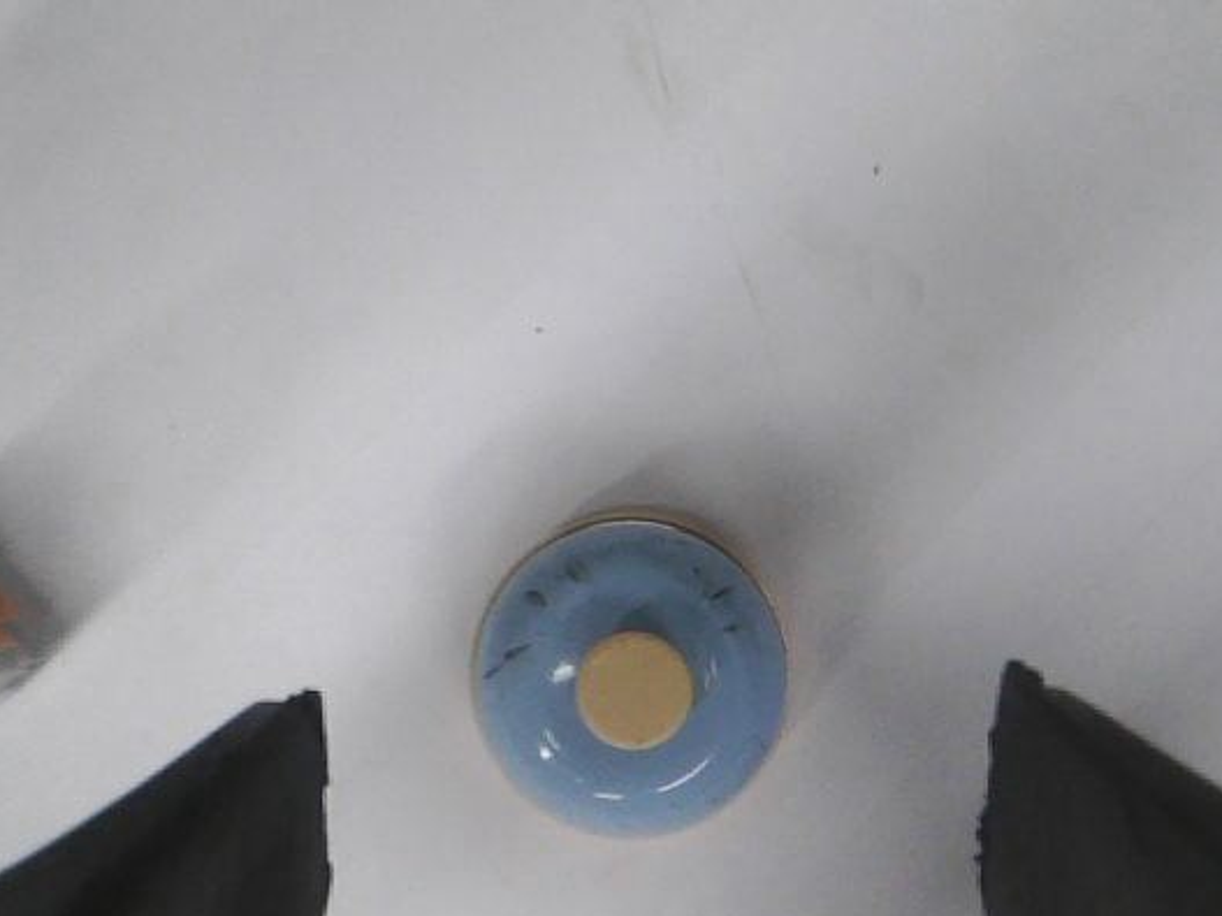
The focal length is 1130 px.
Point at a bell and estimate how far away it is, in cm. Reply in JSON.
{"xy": [631, 692], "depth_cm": 19.1}
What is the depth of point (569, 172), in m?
0.235
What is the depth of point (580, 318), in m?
0.233
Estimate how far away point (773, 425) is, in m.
0.233
